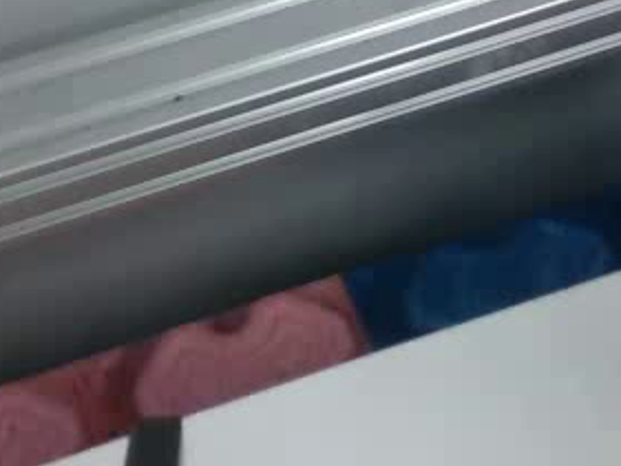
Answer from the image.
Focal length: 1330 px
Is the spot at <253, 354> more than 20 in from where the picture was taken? Yes
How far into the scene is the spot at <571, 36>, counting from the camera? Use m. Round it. 0.55 m
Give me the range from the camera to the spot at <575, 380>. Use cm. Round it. 46 cm
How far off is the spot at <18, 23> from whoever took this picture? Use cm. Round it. 50 cm
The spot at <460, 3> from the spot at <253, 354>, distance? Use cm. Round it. 28 cm
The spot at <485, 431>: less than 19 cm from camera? No
